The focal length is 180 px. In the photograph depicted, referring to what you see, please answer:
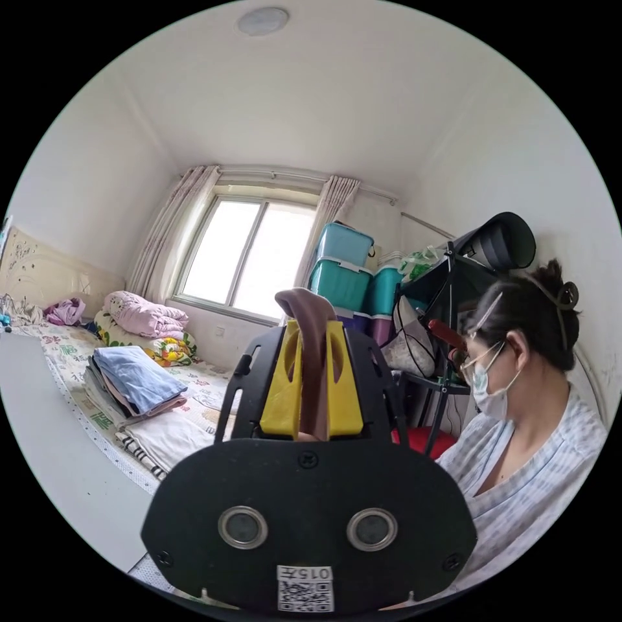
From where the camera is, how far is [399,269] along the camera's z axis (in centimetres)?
96.3

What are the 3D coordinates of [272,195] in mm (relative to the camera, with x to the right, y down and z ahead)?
(-556, -1652, 2127)

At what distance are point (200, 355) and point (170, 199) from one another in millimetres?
2190

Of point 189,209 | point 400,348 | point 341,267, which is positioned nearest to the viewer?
point 400,348

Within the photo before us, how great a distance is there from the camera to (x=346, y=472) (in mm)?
42

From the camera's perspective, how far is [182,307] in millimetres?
1757

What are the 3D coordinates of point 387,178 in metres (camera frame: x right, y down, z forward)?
(0.952, -1.779, 1.833)

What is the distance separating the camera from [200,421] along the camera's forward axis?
689 millimetres

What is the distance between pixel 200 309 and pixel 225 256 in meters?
0.768

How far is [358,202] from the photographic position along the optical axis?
2019 millimetres

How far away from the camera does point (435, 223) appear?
1.351 metres

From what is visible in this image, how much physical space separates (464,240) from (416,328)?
549 millimetres

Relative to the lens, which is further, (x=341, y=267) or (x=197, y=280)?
(x=197, y=280)

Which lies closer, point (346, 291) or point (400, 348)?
point (400, 348)

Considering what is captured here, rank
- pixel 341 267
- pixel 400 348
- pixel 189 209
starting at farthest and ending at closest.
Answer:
pixel 189 209 > pixel 341 267 > pixel 400 348

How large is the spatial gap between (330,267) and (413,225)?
1339 mm

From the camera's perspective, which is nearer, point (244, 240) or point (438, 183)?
point (438, 183)

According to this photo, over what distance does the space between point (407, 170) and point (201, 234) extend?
9.236 feet

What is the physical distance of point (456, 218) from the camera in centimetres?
105.9

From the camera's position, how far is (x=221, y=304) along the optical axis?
6.624ft

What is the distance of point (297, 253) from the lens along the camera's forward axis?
2.119 meters

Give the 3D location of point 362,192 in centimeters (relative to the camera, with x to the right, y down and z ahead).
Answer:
(65.5, -165.5, 204.1)

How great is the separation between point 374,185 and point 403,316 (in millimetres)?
2078
